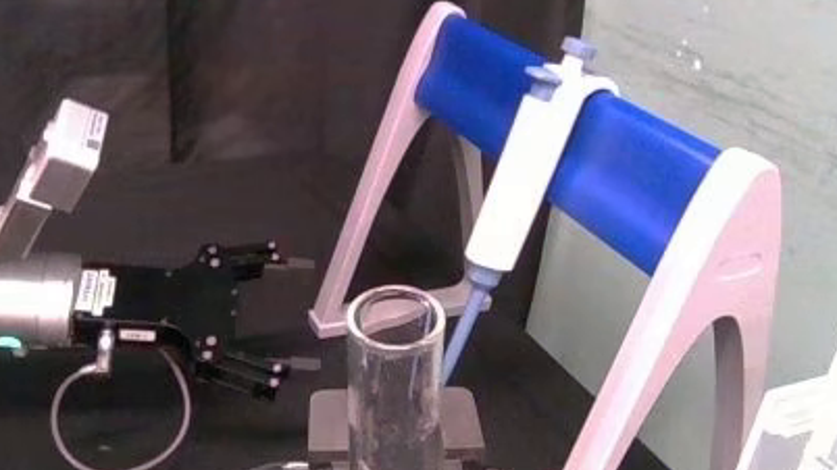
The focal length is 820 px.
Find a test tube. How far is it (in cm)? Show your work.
Location: (394, 369)
Endpoints: (348, 435), (442, 435)
Size in the image = 442 − 348 = 94 px
Physical size ≈ 1.6 cm
Distance = focal length × physical size / size in the image = 820 × 1.6 / 94 = 14.0 cm
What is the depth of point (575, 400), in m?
0.631
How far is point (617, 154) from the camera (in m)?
0.430
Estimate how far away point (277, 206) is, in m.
0.872
